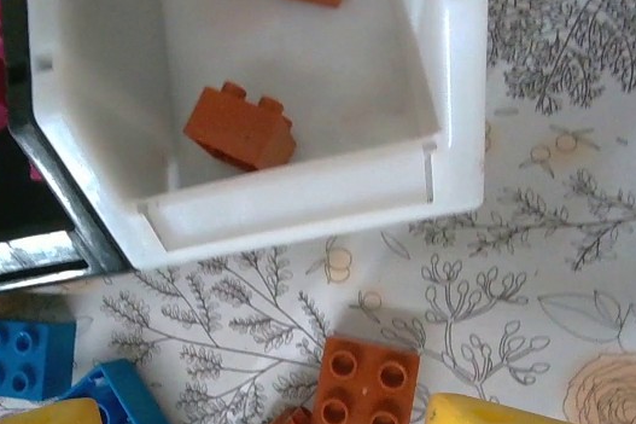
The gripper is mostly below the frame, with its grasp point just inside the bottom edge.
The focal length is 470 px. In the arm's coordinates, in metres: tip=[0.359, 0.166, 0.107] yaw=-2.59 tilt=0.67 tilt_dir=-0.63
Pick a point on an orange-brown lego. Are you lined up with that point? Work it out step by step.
Orange-brown lego: at (366, 391)
Going straight down, the gripper lands at: (323, 379)
Error right in the image ≈ 0.014 m
Error up in the image ≈ -0.004 m
Image right, in the arm's axes = (cos(yaw), sin(yaw)) = (cos(-2.59), sin(-2.59)) = (-0.852, -0.524)
Image up, in the arm's axes = (-sin(yaw), cos(yaw)) = (0.524, -0.852)
Move = error right × image right + error up × image up = 0.014 × (-0.852, -0.524) + (-0.004) × (0.524, -0.852) = (-0.014, -0.004) m
Target = tip + move = (0.359, 0.166) + (-0.014, -0.004) = (0.345, 0.162) m
Distance to move = √((-0.014)² + (-0.004)²) = 0.015 m
Lined up (within 0.02 m)? 0.015 < 0.02, so yes
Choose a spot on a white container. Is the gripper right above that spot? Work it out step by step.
White container: at (377, 77)
Going straight down, the gripper lands at: (323, 379)
Error right in the image ≈ 0.024 m
Error up in the image ≈ 0.113 m
Image right, in the arm's axes = (cos(yaw), sin(yaw)) = (cos(-2.59), sin(-2.59)) = (-0.852, -0.524)
Image up, in the arm's axes = (-sin(yaw), cos(yaw)) = (0.524, -0.852)
Move = error right × image right + error up × image up = 0.024 × (-0.852, -0.524) + 0.113 × (0.524, -0.852) = (0.039, -0.109) m
Target = tip + move = (0.359, 0.166) + (0.039, -0.109) = (0.398, 0.057) m
Distance to move = √(0.039² + (-0.109)²) = 0.116 m
Lined up (within 0.02 m)? 0.116 ≥ 0.02, so no
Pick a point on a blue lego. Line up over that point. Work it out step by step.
Blue lego: at (4, 359)
Going straight down, the gripper lands at: (323, 379)
Error right in the image ≈ -0.135 m
Error up in the image ≈ 0.006 m
Image right, in the arm's axes = (cos(yaw), sin(yaw)) = (cos(-2.59), sin(-2.59)) = (-0.852, -0.524)
Image up, in the arm's axes = (-sin(yaw), cos(yaw)) = (0.524, -0.852)
Move = error right × image right + error up × image up = -0.135 × (-0.852, -0.524) + 0.006 × (0.524, -0.852) = (0.118, 0.066) m
Target = tip + move = (0.359, 0.166) + (0.118, 0.066) = (0.477, 0.232) m
Distance to move = √(0.118² + 0.066²) = 0.135 m
Lined up before moving (within 0.02 m)? 0.135 ≥ 0.02, so no
